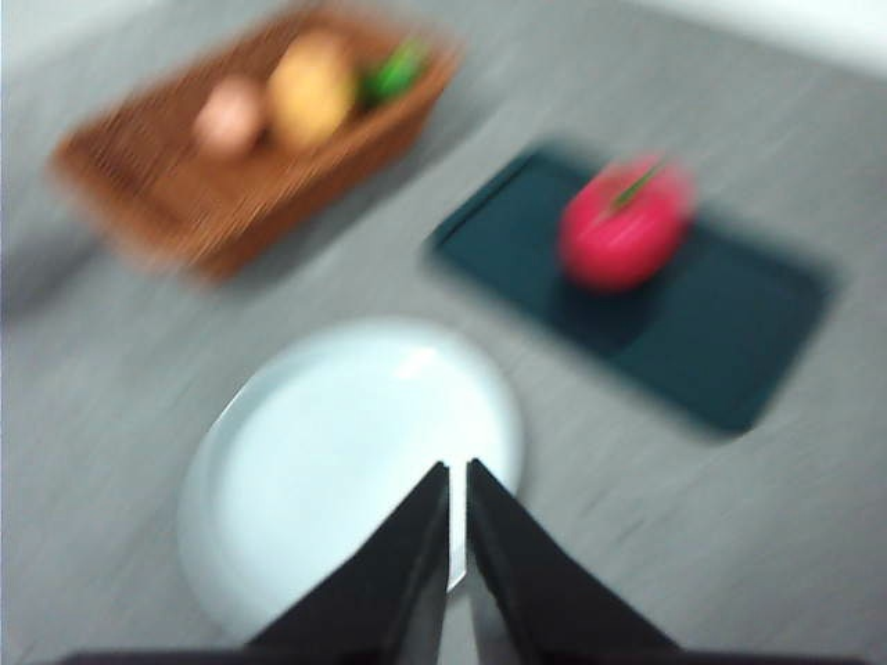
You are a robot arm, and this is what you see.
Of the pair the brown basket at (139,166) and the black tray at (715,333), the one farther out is the brown basket.
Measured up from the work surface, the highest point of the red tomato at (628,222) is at 0.07 metres.
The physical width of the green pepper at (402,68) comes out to 0.03 metres.
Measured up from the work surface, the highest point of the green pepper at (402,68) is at 0.08 metres.
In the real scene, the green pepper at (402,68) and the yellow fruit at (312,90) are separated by 0.07 metres, point to point.
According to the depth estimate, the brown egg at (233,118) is 0.52 metres from the camera.
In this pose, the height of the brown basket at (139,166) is 0.07 metres.
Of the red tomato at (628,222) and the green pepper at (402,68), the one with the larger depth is the green pepper.
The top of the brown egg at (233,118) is 0.06 metres above the work surface.
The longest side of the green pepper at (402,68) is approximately 0.07 metres.
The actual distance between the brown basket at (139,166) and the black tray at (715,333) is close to 0.48 metres.
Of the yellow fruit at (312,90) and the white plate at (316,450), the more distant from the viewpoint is the yellow fruit.
